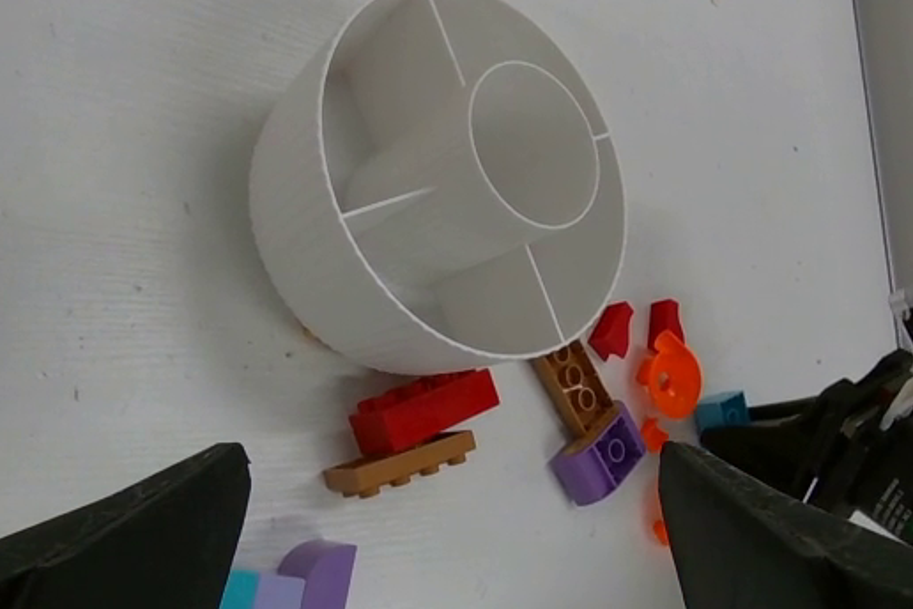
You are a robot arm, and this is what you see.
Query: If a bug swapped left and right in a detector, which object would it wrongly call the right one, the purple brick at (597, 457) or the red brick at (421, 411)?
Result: the red brick
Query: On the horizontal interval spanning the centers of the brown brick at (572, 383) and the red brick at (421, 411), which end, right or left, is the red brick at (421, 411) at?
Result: left
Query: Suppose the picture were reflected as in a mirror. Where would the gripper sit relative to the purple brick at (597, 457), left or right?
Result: right
